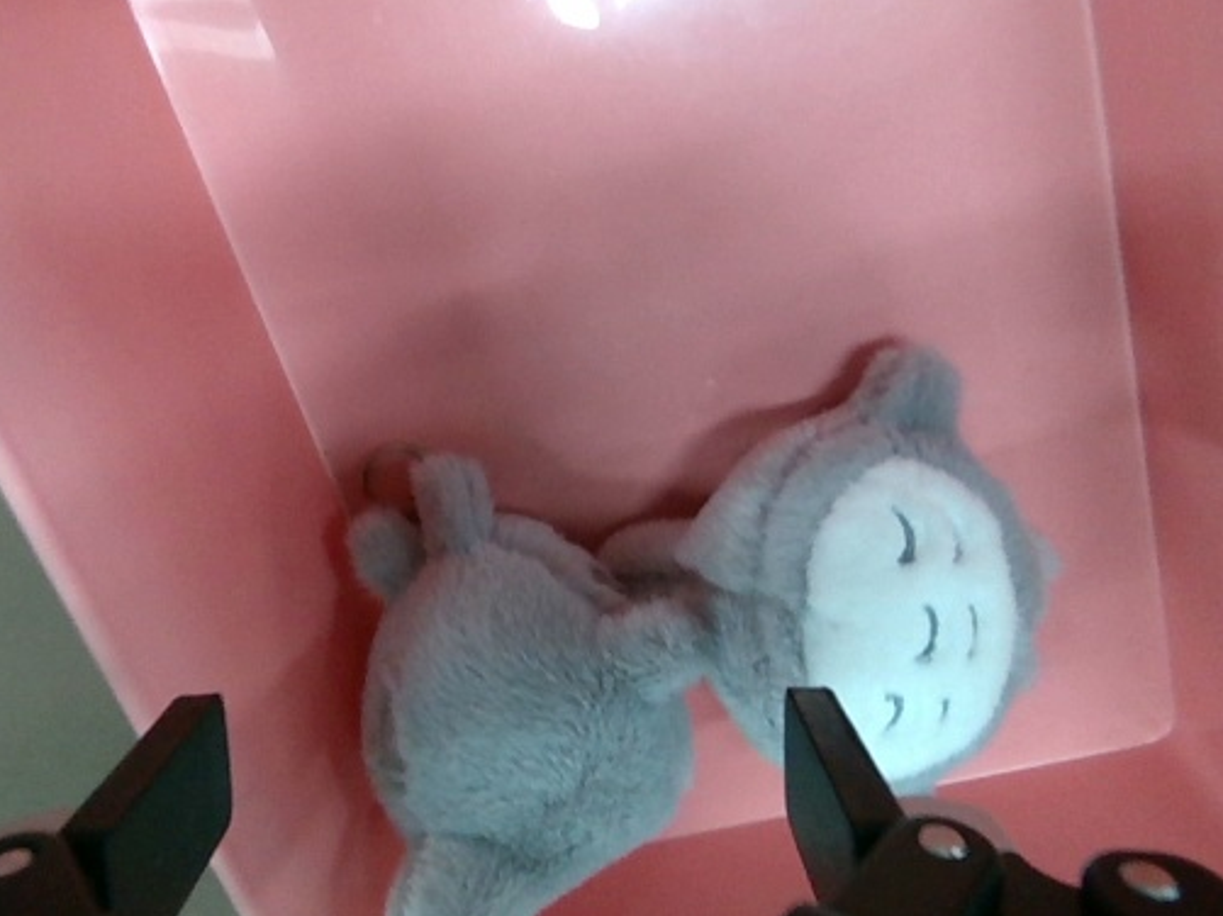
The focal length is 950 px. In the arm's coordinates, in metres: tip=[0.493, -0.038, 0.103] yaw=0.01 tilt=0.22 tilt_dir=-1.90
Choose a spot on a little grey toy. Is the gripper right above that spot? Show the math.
Little grey toy: pixel (858, 561)
Spot straight below the gripper: (554, 455)
Offset right in the image ≈ 0.071 m
Offset up in the image ≈ 0.001 m
Image right, in the arm's axes = (cos(yaw), sin(yaw)) = (cos(0.01), sin(0.01)) = (1.000, 0.010)
Image up, in the arm's axes = (-sin(yaw), cos(yaw)) = (-0.010, 1.000)
Move = offset right * image right + offset up * image up = 0.071 * (1.000, 0.010) + 0.001 * (-0.010, 1.000) = (0.071, 0.002) m
Goal = tip + move = (0.493, -0.038) + (0.071, 0.002) = (0.564, -0.036) m
Distance to move = sqrt(0.071^2 + 0.002^2) = 0.071 m
Lined up (within 0.02 m)? 0.071 >= 0.02, so no
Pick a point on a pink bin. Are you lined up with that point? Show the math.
Pink bin: pixel (274, 127)
Spot straight below the gripper: (554, 455)
Offset right in the image ≈ -0.069 m
Offset up in the image ≈ 0.090 m
Image right, in the arm's axes = (cos(yaw), sin(yaw)) = (cos(0.01), sin(0.01)) = (1.000, 0.010)
Image up, in the arm's axes = (-sin(yaw), cos(yaw)) = (-0.010, 1.000)
Move = offset right * image right + offset up * image up = -0.069 * (1.000, 0.010) + 0.090 * (-0.010, 1.000) = (-0.070, 0.089) m
Goal = tip + move = (0.493, -0.038) + (-0.070, 0.089) = (0.423, 0.051) m
Distance to move = sqrt((-0.070)^2 + 0.089^2) = 0.113 m
Lined up (within 0.02 m)? 0.113 >= 0.02, so no
